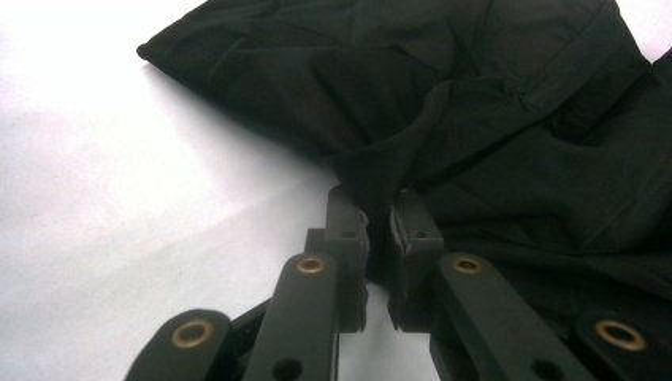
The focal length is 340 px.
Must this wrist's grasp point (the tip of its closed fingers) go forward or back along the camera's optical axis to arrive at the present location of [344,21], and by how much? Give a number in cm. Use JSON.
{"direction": "forward", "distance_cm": 2.4}

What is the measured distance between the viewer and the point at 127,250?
93 millimetres

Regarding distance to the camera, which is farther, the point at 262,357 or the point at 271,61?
the point at 271,61

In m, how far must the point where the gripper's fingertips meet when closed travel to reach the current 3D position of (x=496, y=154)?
0.053

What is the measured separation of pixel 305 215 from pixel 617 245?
10.7 centimetres

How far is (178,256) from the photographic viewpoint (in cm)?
9.5

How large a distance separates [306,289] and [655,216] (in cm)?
13.7

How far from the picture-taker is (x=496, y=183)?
11.7 cm

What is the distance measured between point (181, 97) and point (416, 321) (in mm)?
94

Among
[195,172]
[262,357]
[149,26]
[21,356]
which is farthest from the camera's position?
[149,26]

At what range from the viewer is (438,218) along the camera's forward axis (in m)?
0.106

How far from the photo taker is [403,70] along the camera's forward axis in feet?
0.411

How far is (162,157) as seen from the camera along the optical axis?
0.351 feet

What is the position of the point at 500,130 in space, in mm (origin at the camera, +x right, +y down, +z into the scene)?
(61, -22, 126)

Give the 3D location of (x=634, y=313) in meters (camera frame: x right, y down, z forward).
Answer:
(0.090, 0.037, 0.102)

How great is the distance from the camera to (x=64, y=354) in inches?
3.11

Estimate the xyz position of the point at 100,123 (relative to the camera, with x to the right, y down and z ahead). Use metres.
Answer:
(-0.074, -0.021, 0.108)

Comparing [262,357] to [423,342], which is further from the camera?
[423,342]

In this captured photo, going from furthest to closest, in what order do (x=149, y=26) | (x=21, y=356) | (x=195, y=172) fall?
1. (x=149, y=26)
2. (x=195, y=172)
3. (x=21, y=356)

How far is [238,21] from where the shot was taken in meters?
0.114

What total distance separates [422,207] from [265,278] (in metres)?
0.048

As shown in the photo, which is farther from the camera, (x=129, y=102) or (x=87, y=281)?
(x=129, y=102)

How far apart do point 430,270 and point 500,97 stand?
0.310ft

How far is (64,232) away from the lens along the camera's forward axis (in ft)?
0.299

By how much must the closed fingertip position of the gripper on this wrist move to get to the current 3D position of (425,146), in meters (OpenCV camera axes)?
(0.020, -0.021, 0.003)

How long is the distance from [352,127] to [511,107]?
0.071 metres

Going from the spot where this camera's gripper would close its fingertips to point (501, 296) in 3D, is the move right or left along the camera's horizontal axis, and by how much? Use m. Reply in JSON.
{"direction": "right", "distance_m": 0.020}
